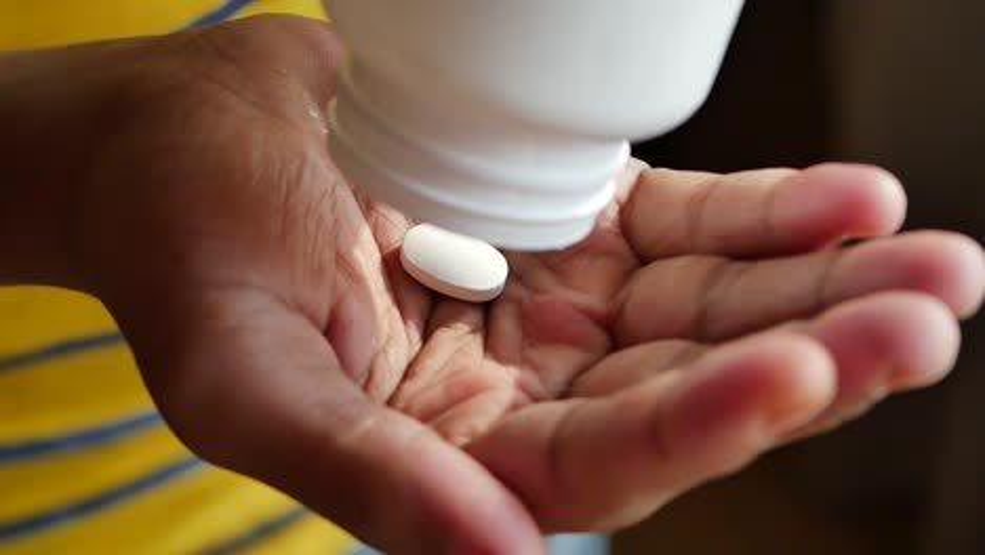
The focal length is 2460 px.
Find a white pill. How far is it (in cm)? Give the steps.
Pixel: (453, 263)
Edge pixels: (405, 244), (504, 284)
Apparent span = √((504 − 405)² + (284 − 244)²) = 107 px
Actual span ≈ 1.8 cm
Depth = focal length × actual span ÷ apparent span = 2460 × 1.8 ÷ 107 = 41.4 cm
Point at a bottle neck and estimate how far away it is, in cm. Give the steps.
Pixel: (470, 167)
Edge pixels: (329, 125), (605, 207)
Apparent span = √((605 − 329)² + (207 − 125)²) = 288 px
Actual span ≈ 4.1 cm
Depth = focal length × actual span ÷ apparent span = 2460 × 4.1 ÷ 288 = 35.0 cm
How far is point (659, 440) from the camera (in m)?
0.322
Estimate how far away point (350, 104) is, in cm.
36.0
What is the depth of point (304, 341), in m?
0.360
